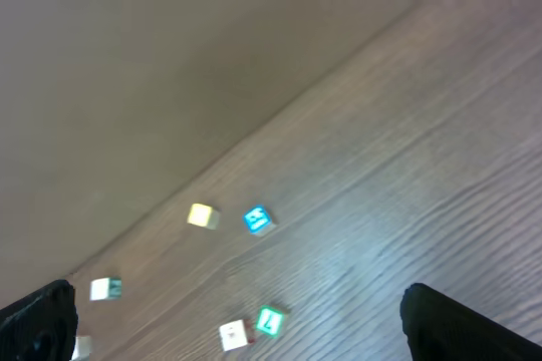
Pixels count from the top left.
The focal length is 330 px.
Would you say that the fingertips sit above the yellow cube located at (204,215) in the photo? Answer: no
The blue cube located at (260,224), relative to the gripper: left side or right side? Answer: right
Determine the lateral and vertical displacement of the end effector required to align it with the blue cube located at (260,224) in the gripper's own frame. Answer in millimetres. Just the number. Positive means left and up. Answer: -16, -172
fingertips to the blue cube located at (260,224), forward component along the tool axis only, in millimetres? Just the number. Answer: 312
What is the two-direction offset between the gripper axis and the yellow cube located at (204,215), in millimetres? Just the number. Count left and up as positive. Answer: 67, -180
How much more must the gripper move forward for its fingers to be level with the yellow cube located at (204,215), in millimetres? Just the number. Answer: 348
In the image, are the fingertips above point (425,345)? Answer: yes
